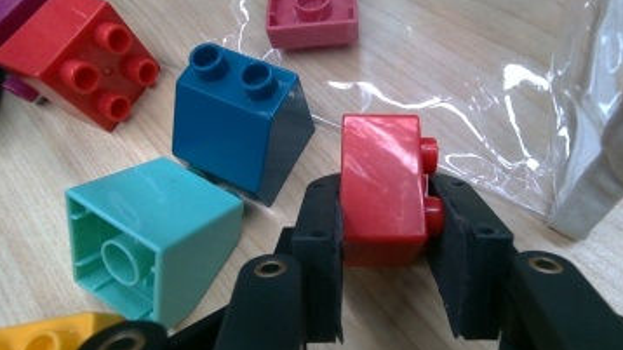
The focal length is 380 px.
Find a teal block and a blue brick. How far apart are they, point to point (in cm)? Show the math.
Teal block: pixel (154, 220), depth ≈ 9.0 cm
Blue brick: pixel (242, 126), depth ≈ 10.1 cm
Gap across the image ≈ 3.0 cm
Depth gap = 10.1 - 9.0 = 1.1 cm
Distance = √(gap across the image² + depth gap²) = √(3.0² + 1.1²) = 3.2 cm
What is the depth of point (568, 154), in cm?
11.7
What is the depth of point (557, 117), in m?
0.124
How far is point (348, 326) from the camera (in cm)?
10.3
